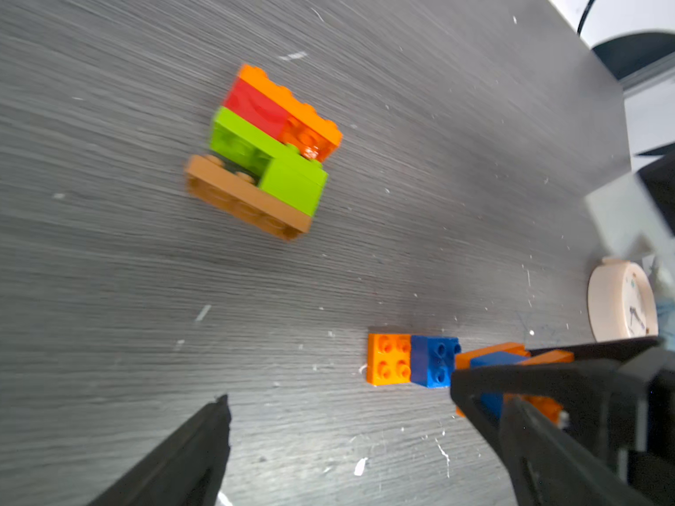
side offset the blue brick at x=433, y=350 (centimeters; positive means right) = +5.2
the orange brick at x=390, y=348 L/R = right
camera depth of the orange brick at x=390, y=348 (centimeters) = 20.7
